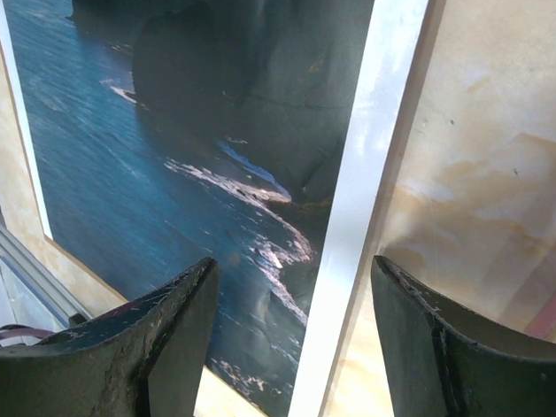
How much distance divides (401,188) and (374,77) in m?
0.04

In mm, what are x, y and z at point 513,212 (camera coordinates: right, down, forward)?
(70, 1, 108)

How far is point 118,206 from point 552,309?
243 mm

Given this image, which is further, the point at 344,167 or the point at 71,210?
the point at 71,210

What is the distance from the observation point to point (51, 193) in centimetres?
32.5

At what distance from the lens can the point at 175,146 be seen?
0.20 metres

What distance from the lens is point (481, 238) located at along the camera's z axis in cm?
11.6

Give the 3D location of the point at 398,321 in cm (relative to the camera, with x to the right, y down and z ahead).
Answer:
(3.5, 3.2, 10.7)

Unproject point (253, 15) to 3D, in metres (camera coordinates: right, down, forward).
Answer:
(-0.009, -0.070, 0.140)

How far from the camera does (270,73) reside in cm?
14.4

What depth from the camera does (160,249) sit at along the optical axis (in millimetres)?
243

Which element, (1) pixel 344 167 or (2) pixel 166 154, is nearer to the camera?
(1) pixel 344 167

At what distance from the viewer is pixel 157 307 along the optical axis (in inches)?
3.71

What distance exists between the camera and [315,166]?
0.15 meters

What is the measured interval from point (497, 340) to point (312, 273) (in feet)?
0.33

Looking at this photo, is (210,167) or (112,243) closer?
(210,167)

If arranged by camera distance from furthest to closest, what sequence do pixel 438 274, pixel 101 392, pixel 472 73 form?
1. pixel 438 274
2. pixel 472 73
3. pixel 101 392

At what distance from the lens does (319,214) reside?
15.2cm

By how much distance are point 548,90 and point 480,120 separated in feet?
0.06

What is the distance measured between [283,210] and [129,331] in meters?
0.09

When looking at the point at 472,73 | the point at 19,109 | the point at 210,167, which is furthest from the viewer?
the point at 19,109

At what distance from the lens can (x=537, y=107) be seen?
0.312ft
